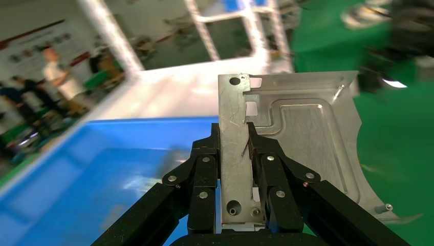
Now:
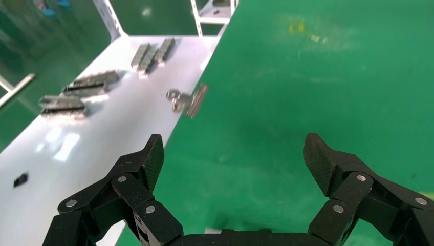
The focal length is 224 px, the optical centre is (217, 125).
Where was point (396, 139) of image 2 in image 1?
out of view
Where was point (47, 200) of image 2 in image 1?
out of view
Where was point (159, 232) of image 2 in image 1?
on the gripper
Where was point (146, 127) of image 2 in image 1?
out of view
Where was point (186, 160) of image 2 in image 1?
out of view
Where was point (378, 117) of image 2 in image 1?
out of view
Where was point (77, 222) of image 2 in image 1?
on the gripper
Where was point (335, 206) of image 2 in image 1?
on the gripper
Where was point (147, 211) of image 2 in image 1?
on the gripper
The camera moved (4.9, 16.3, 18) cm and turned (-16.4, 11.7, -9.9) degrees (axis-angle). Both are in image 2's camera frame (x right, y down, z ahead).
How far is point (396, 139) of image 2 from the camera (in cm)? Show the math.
In image 1: out of view, so can't triangulate
Estimated depth ≈ 29.5 cm
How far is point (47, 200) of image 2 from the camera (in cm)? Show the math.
In image 1: out of view, so can't triangulate
Estimated depth ≈ 40.2 cm
